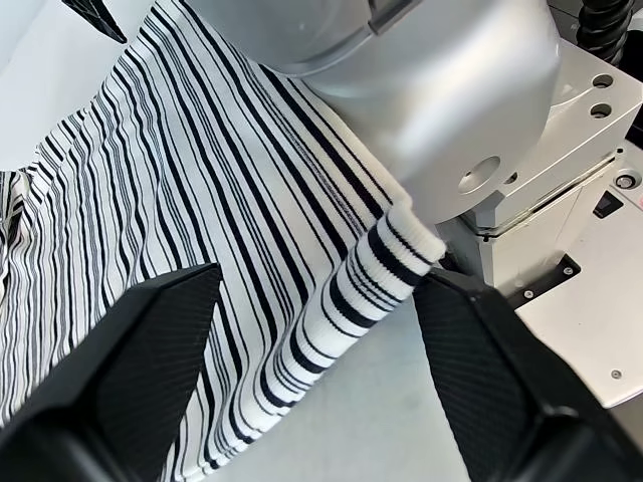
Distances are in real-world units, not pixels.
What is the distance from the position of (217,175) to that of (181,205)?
0.037 metres

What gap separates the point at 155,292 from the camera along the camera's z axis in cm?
7.0

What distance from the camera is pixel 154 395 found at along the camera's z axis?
2.64 inches

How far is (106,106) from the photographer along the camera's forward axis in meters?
0.286

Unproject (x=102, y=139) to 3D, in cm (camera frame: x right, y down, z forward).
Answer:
(-20.4, -11.0, 28.2)

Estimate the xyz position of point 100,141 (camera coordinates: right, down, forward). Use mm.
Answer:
(-206, -108, 282)

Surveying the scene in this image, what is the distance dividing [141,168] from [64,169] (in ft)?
0.453

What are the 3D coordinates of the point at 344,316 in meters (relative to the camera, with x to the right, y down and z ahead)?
(0.006, 0.017, 0.088)

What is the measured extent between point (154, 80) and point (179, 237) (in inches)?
6.13

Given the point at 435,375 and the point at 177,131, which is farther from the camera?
the point at 177,131

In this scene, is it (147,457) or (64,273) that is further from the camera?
(64,273)

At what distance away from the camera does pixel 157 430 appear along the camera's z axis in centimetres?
6.8

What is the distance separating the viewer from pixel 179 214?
190 millimetres

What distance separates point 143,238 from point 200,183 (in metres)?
0.065

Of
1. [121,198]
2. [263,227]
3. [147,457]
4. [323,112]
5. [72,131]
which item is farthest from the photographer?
[72,131]

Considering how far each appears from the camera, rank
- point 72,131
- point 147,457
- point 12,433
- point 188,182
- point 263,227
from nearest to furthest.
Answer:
point 12,433, point 147,457, point 263,227, point 188,182, point 72,131

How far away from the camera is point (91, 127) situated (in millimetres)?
294

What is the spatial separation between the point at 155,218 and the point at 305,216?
0.447ft

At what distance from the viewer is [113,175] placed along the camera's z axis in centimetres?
25.6

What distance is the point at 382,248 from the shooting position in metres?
0.079

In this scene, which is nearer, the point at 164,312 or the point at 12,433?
the point at 12,433

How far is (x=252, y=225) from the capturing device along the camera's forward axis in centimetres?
14.6

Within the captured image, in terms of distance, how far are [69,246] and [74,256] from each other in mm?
17
